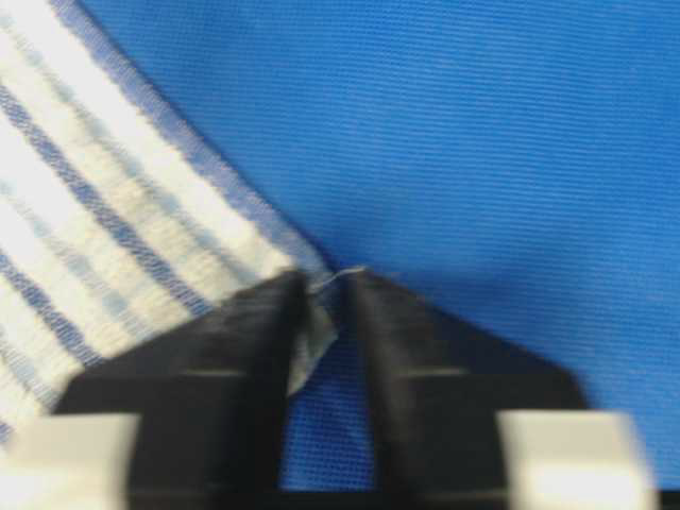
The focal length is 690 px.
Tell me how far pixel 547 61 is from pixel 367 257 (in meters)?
0.06

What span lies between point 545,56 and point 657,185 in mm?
39

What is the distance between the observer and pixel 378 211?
6.23 inches

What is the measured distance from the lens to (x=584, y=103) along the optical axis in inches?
6.25

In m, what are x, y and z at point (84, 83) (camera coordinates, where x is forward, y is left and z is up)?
(0.167, 0.061, 0.044)

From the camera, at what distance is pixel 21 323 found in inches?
6.83

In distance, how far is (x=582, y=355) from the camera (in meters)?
0.15

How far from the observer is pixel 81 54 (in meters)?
0.17

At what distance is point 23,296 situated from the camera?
174 mm

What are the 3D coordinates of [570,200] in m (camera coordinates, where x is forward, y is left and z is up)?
(0.156, -0.053, 0.015)

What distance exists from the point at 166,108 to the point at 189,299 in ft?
0.15

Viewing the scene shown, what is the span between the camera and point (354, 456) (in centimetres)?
16.7

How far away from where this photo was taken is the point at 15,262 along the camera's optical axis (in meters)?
0.16

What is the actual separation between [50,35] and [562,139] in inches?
4.93

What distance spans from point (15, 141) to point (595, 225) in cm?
13.7

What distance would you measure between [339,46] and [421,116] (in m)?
0.03

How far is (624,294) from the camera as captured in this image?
15.2cm

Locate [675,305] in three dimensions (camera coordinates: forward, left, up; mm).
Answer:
(151, -74, -9)
